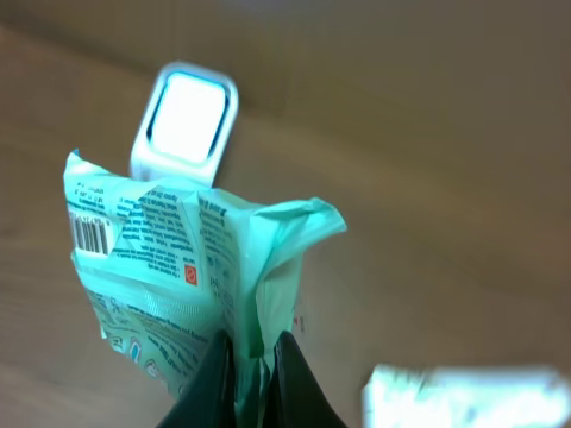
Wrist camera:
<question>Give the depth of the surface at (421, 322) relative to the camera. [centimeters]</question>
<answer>approx. 44.1 cm</answer>
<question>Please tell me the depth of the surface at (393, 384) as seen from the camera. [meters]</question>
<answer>approx. 0.379 m</answer>
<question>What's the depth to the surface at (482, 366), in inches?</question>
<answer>approx. 17.2 in</answer>
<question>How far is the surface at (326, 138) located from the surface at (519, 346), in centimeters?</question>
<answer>approx. 33.1 cm</answer>
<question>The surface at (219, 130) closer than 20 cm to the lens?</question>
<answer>no</answer>
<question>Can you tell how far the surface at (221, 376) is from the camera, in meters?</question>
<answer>approx. 0.070 m</answer>
